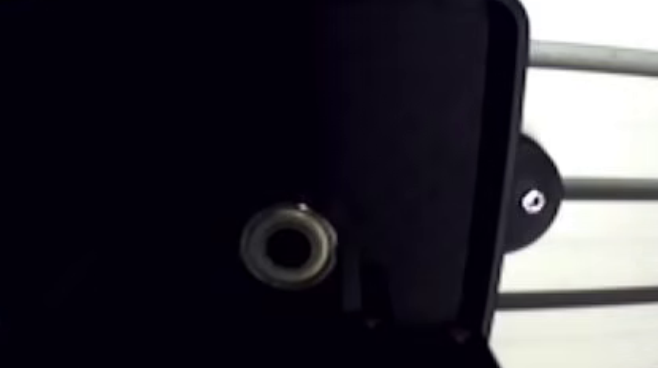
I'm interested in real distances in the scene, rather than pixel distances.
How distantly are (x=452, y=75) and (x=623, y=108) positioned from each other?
2.70 inches

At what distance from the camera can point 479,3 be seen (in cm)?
18.4

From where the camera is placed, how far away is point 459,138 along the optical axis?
0.20 metres

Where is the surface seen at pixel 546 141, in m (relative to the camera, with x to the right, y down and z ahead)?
(0.078, -0.015, 0.209)

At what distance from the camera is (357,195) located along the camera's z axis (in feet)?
0.69

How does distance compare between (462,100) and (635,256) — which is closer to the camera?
(462,100)

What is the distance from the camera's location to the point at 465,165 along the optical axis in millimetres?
207

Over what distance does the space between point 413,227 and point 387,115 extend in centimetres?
4.3

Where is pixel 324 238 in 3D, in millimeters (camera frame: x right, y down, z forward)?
(-2, 19, 208)

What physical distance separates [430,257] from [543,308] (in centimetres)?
6.0

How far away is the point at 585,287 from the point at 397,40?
0.13 m

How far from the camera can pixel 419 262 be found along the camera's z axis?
0.729ft

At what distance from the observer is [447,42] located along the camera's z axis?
190 millimetres

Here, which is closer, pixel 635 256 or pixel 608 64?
pixel 608 64

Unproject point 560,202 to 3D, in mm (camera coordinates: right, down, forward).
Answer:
(83, 6, 208)

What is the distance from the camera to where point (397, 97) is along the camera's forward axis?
7.81 inches

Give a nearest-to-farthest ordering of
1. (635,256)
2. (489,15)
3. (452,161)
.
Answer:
(489,15)
(452,161)
(635,256)

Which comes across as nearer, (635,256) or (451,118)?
(451,118)

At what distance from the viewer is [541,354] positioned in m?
0.25

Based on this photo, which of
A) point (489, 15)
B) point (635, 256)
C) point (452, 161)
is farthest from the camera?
point (635, 256)

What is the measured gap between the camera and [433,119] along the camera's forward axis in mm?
201

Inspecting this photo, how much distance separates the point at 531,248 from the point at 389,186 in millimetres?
64
